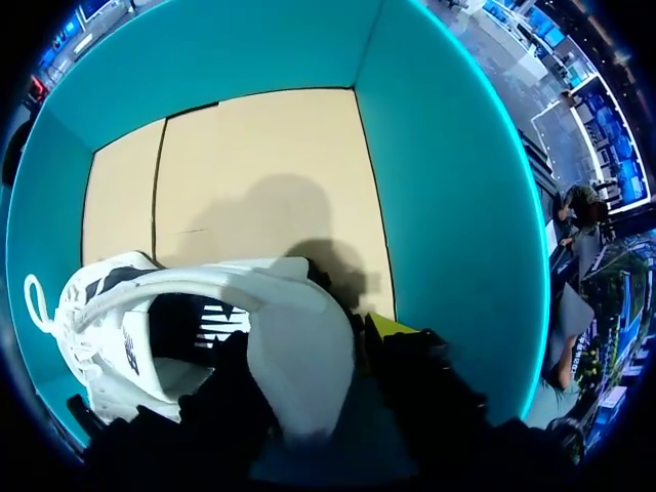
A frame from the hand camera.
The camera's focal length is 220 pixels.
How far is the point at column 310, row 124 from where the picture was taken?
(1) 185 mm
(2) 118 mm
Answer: 1
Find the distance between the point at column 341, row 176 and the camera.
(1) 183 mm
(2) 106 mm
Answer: 1
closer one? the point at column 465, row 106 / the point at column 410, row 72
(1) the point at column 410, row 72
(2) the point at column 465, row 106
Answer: 2
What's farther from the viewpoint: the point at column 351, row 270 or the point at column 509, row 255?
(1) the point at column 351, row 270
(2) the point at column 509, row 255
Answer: 1
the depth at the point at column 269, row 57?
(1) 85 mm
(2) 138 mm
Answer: 2
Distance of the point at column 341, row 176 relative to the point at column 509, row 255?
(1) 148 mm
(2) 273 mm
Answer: 1
